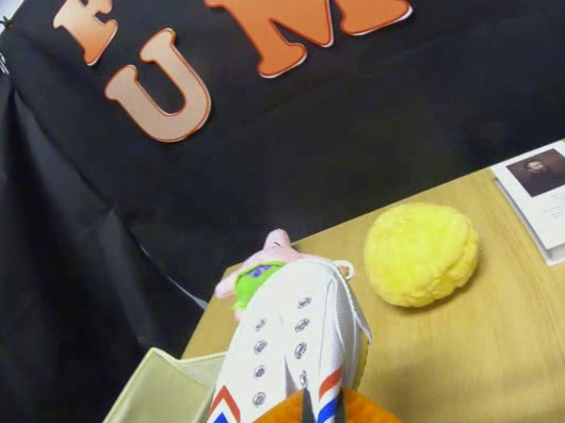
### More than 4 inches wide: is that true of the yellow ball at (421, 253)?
Yep.

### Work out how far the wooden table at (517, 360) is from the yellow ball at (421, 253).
7 inches.

